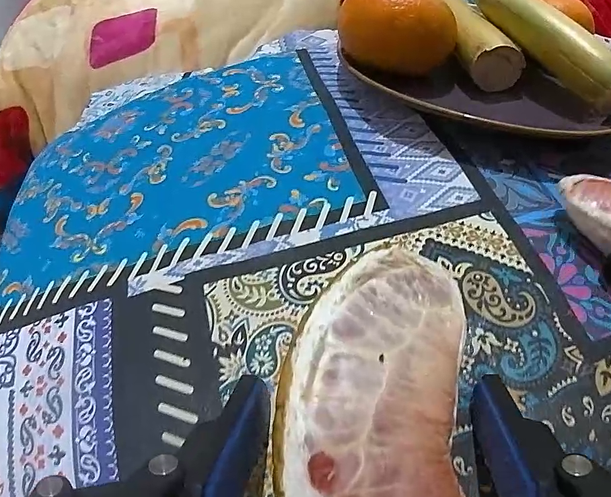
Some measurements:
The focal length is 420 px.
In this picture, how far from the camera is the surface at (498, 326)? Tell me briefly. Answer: Close to 125 mm.
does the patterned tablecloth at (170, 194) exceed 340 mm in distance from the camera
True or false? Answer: False.
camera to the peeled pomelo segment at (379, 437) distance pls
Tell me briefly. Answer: Roughly 92 mm from the viewpoint.
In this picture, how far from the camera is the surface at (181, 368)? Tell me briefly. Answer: 132 mm, roughly.
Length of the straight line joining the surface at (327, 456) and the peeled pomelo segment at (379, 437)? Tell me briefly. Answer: Looks like 14 mm.
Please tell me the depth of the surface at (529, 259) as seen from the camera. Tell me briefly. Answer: About 140 mm.
